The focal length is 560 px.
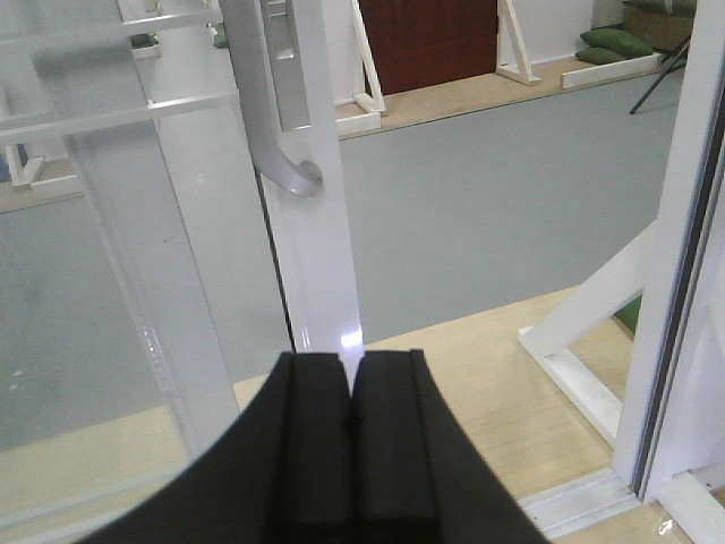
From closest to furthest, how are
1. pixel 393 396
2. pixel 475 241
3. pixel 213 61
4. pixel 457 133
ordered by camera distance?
1. pixel 393 396
2. pixel 213 61
3. pixel 475 241
4. pixel 457 133

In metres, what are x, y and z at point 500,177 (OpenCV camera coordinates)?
(0.605, -0.297, 2.298)

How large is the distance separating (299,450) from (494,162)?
8.043 feet

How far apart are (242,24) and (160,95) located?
0.117m

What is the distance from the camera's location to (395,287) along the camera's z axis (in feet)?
5.569

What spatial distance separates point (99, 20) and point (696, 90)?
0.646 meters

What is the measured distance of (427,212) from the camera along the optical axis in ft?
6.856

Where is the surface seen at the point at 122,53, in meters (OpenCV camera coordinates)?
(-0.183, -0.156, 0.447)

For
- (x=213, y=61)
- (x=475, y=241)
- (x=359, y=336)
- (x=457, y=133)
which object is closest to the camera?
(x=213, y=61)

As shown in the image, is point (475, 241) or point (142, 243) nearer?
point (142, 243)

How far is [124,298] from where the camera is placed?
1.819 feet

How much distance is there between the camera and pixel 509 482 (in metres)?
1.083

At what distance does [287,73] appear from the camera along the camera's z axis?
474mm

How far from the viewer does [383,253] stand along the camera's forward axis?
6.153 ft

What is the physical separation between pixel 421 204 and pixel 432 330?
78.1cm

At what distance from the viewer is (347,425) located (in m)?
0.091

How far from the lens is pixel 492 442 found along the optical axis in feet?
3.792

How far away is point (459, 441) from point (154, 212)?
47.5 cm

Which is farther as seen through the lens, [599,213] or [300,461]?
[599,213]

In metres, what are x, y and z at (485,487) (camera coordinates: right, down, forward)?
(0.018, 0.033, 0.077)

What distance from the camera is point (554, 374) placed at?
49.66 inches

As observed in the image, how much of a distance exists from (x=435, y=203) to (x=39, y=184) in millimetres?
1773

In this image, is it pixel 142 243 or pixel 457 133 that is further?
pixel 457 133
